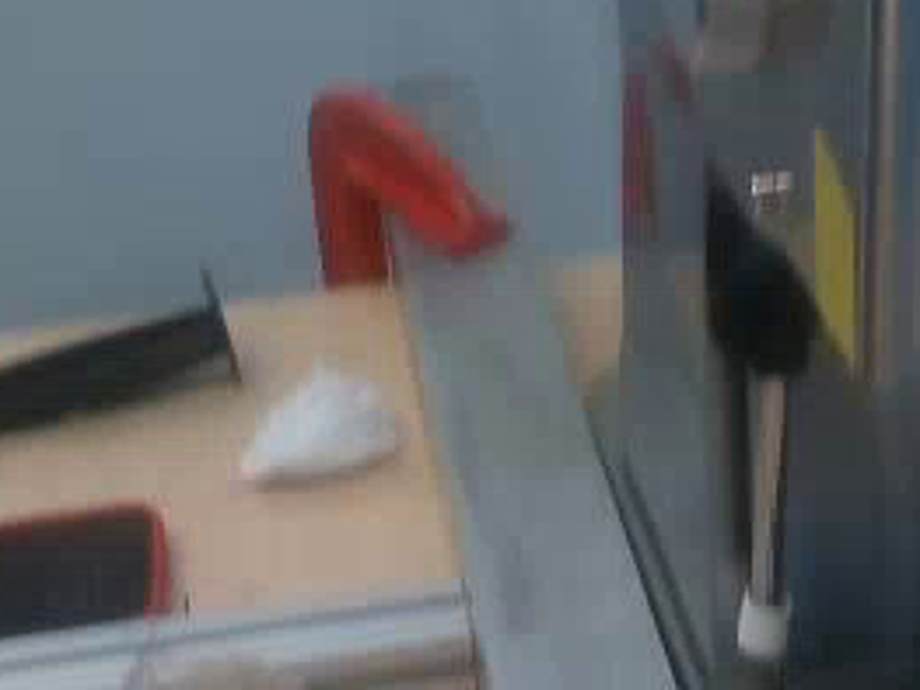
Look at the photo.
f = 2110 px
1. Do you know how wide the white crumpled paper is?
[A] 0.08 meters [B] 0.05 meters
B
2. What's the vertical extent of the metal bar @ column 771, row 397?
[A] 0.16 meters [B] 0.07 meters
A
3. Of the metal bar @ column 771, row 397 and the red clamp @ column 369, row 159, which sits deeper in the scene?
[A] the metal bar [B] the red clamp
B
